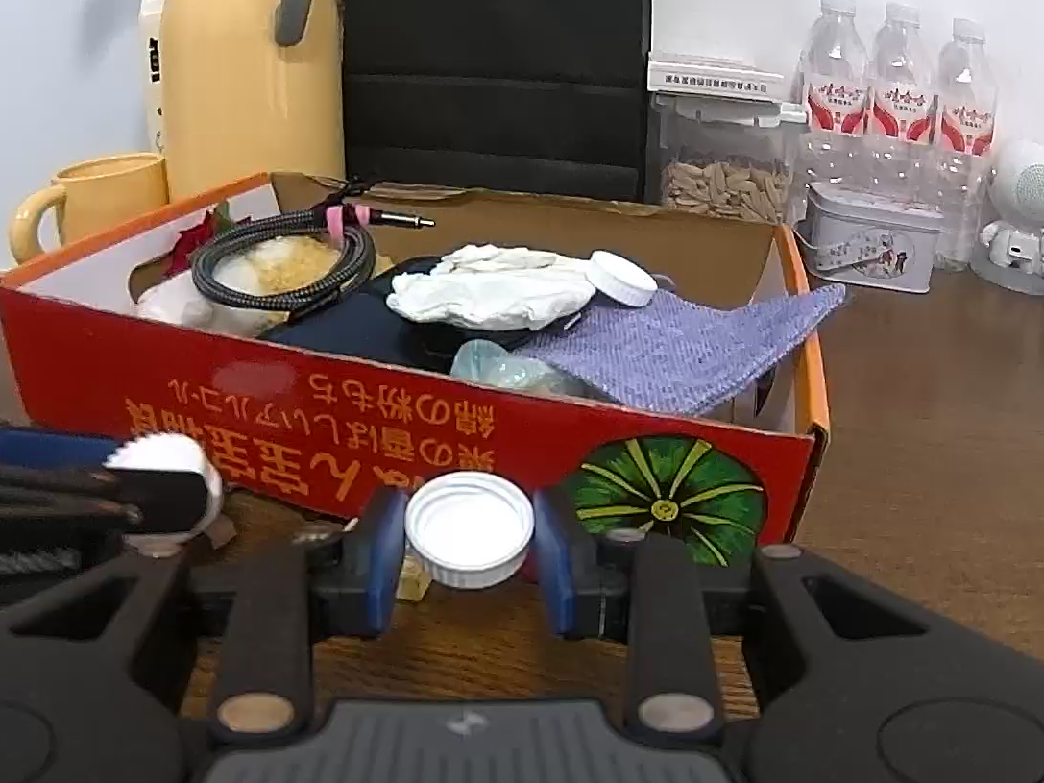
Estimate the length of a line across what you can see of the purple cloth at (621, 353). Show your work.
Physical size ≈ 8.9 cm
Edges: (524, 356), (794, 350)
Apparent size = sqrt((794 - 524)^2 + (356 - 350)^2) = 270 px
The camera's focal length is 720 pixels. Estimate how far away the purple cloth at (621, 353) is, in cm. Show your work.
Distance = focal length * physical size / apparent size = 720 * 8.9 / 270 = 23.7 cm
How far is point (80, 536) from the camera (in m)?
0.120
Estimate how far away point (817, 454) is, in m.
0.171
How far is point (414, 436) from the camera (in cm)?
20.8
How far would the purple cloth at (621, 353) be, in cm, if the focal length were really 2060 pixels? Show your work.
Distance = focal length * physical size / apparent size = 2060 * 8.9 / 270 = 67.9 cm
